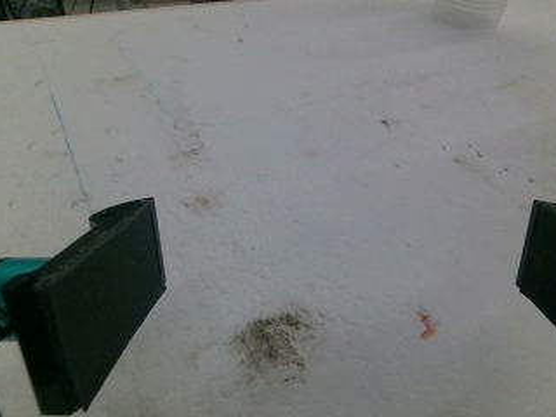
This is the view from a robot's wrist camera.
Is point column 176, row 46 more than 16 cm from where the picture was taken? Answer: yep
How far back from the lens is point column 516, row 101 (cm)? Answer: Its depth is about 26.5 cm.
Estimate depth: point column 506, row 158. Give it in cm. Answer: Close to 21.1 cm.
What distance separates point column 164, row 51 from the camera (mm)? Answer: 295 mm from the camera.
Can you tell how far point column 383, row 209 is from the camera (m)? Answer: 0.177 m from the camera.
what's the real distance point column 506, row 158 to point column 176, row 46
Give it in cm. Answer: About 25.3 cm.
